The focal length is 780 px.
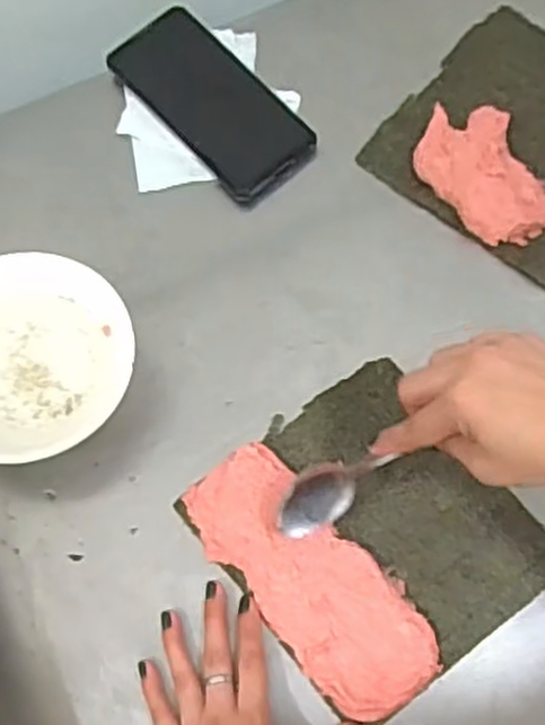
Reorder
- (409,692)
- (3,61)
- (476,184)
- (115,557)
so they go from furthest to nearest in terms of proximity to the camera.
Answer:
(3,61), (476,184), (115,557), (409,692)

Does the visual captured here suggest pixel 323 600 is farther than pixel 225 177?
No

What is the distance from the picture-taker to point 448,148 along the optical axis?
1.962 feet

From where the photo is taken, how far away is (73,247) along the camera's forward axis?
0.61 metres

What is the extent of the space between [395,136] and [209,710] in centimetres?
43.2

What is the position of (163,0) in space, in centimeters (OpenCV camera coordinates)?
(-8.4, -27.5, 66.9)

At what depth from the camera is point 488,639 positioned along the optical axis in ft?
1.53

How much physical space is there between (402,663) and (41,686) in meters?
0.23

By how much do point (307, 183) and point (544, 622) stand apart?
35.8 centimetres

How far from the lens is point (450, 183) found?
59.4cm

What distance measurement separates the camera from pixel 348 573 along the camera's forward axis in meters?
0.48

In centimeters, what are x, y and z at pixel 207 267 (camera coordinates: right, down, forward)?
(-4.8, -6.7, 60.1)

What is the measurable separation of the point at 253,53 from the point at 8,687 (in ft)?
1.65

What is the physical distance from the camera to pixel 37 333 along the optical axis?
0.56 m

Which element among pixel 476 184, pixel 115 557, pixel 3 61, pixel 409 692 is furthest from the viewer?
pixel 3 61

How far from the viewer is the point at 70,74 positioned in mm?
683

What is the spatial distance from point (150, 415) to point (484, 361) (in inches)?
10.02

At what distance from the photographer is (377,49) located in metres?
0.65

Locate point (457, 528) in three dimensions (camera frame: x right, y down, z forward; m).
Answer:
(0.121, 0.109, 0.500)

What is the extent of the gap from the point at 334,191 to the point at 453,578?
0.979ft

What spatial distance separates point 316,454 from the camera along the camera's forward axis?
0.53 meters

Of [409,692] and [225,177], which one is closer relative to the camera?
[409,692]

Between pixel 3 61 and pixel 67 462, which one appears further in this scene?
pixel 3 61
